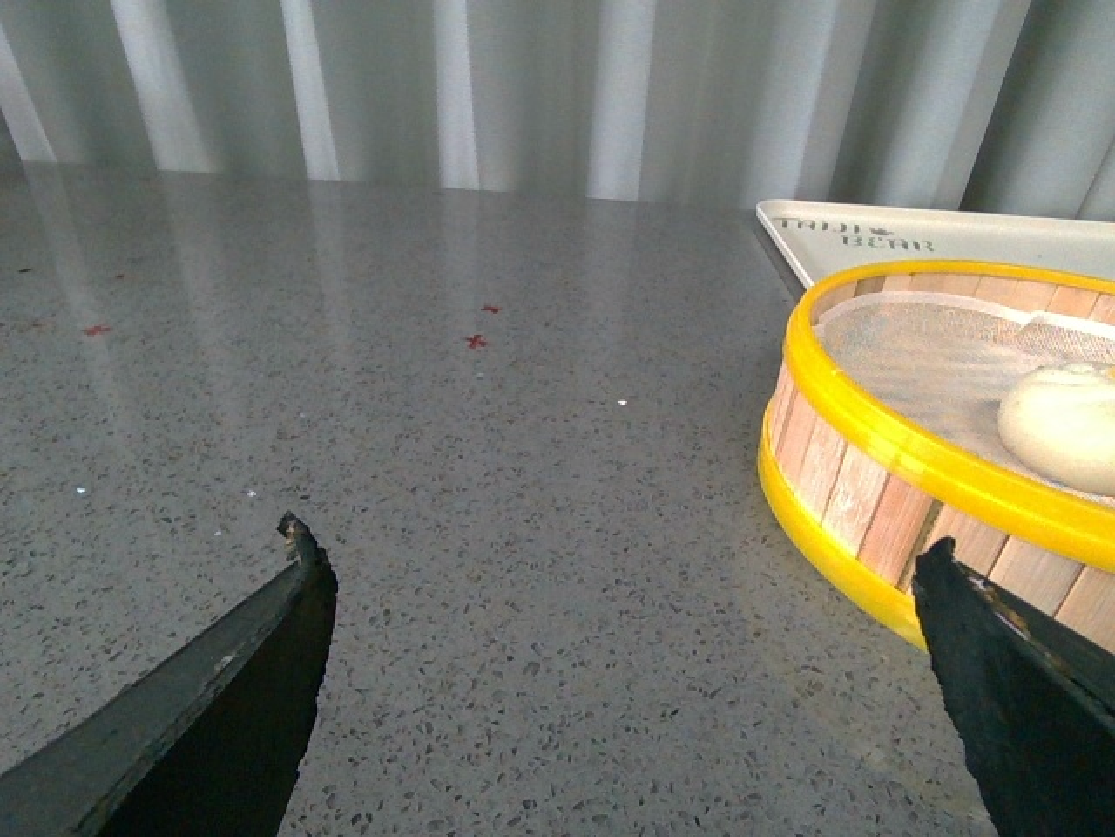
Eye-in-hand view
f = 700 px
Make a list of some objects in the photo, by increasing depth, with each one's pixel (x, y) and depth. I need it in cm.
- round wooden yellow-rimmed basket: [859, 487], 23.2 cm
- beige round stone: [1058, 421], 26.9 cm
- white tray: [817, 239], 61.8 cm

